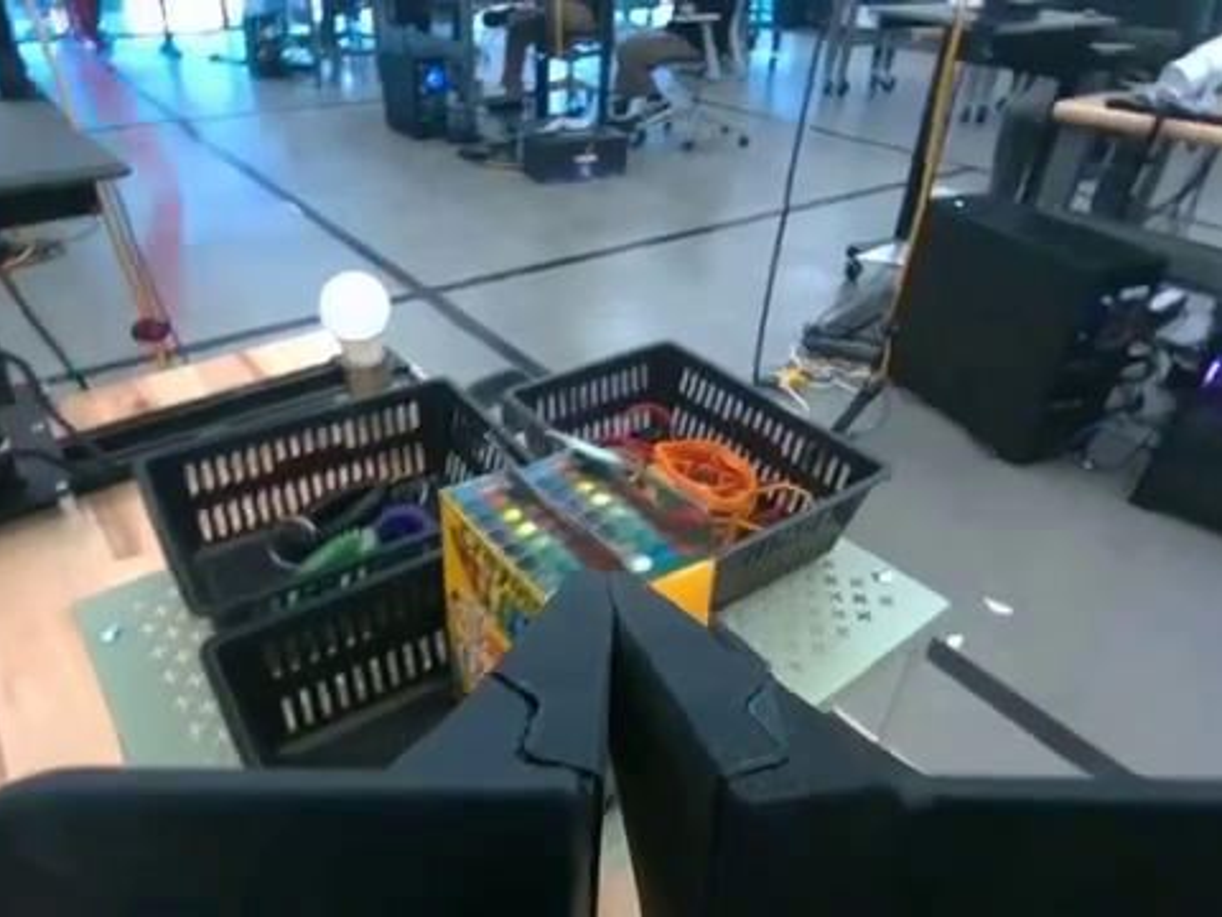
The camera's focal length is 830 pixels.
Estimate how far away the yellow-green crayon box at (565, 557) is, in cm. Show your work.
Real size ~ 9.1 cm
Endpoints: (445, 592), (707, 517)
Apparent size = sqrt((707 - 445)**2 + (592 - 517)**2) = 273 px
Distance from the camera = focal length * real size / apparent size = 830 * 9.1 / 273 = 27.7 cm
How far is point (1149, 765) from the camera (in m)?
1.454
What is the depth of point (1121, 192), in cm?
236.8
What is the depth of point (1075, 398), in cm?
218.9
